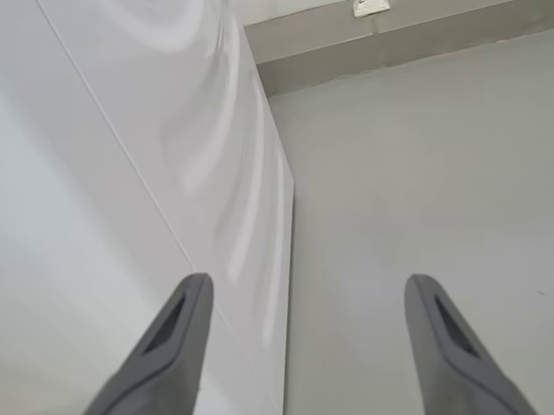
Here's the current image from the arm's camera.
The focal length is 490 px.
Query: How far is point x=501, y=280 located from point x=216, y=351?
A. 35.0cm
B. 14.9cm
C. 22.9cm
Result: A
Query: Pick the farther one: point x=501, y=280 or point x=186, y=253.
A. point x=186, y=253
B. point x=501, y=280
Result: B
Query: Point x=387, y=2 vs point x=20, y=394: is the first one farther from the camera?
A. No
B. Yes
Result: B
